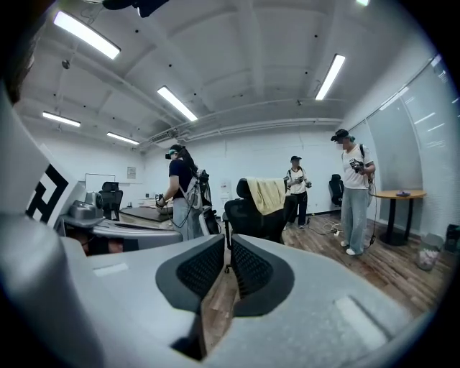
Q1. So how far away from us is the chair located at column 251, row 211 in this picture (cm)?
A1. It's 70.6 cm away.

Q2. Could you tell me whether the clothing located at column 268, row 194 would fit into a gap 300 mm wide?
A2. Yes

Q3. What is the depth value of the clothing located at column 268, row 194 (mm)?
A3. Estimated at 525 mm.

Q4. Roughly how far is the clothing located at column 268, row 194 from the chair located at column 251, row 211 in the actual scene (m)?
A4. 0.234 m or so.

